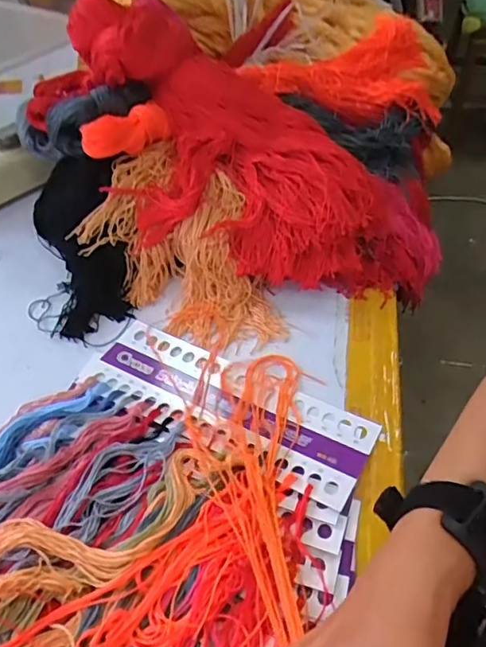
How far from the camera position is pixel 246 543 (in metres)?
0.343

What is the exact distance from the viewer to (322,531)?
0.359m

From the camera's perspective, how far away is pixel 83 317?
0.520 m

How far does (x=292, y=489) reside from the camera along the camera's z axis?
0.376 meters

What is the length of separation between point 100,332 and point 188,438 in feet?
0.509

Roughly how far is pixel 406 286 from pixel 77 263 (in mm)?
328

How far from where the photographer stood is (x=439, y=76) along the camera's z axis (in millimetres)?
765

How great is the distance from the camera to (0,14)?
81.8 centimetres

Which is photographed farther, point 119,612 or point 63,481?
point 63,481

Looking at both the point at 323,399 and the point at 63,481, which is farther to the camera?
the point at 323,399

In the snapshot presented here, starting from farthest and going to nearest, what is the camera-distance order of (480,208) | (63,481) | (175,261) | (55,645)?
(480,208)
(175,261)
(63,481)
(55,645)

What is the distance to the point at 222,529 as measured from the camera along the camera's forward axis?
1.153ft

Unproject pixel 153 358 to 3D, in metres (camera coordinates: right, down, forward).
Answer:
(-0.079, 0.031, 0.479)

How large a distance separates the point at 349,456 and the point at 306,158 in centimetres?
29.2

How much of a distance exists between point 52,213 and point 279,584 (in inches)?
17.50

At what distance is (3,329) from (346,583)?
384 mm

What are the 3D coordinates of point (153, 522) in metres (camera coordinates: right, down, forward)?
(-0.060, 0.132, 0.352)

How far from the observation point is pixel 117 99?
582mm

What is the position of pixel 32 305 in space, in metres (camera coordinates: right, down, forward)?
(-0.210, -0.018, 0.538)

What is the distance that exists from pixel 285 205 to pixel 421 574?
0.353 metres

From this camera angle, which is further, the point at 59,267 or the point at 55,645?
the point at 59,267

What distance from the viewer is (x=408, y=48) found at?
77.2cm

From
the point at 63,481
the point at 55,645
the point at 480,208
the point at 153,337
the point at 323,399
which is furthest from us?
the point at 480,208
